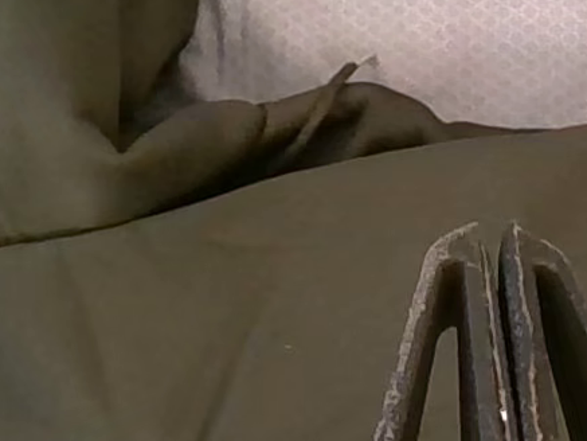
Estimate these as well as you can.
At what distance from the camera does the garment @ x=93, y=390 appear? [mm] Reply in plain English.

The distance between the lens and the garment @ x=93, y=390 is 379 mm.

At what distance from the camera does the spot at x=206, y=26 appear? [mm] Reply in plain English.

The distance between the lens and the spot at x=206, y=26 is 446 mm.

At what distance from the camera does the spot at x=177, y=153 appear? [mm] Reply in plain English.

The distance between the lens and the spot at x=177, y=153 is 349 mm.

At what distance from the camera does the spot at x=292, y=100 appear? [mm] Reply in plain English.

The distance between the lens and the spot at x=292, y=100 is 388 mm.

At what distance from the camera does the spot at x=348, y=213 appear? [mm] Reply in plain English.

The distance between the lens and the spot at x=348, y=213 is 350 mm.

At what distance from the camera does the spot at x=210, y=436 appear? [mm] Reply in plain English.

The distance between the lens and the spot at x=210, y=436 is 367 mm.

